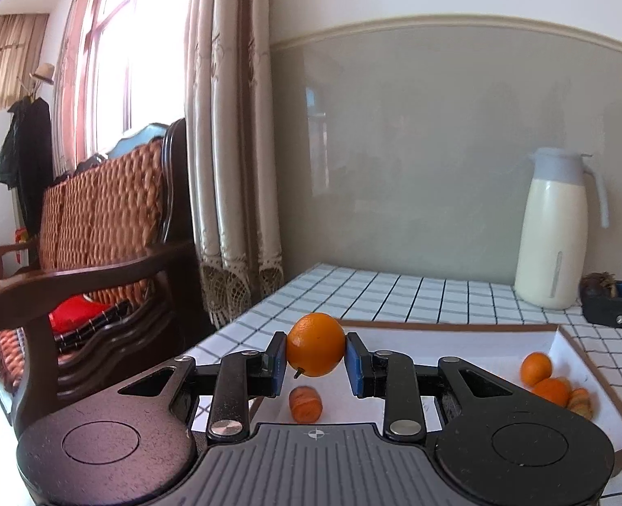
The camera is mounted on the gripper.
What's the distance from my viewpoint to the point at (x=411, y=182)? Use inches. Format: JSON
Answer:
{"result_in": 23.2}
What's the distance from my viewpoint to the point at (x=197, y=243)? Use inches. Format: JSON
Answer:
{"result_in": 27.3}
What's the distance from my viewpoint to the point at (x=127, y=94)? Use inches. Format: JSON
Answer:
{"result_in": 43.4}
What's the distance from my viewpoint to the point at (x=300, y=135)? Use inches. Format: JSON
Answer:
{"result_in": 26.5}
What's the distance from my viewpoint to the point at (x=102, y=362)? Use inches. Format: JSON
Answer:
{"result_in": 21.1}
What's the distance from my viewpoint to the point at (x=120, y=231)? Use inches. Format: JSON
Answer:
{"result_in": 31.2}
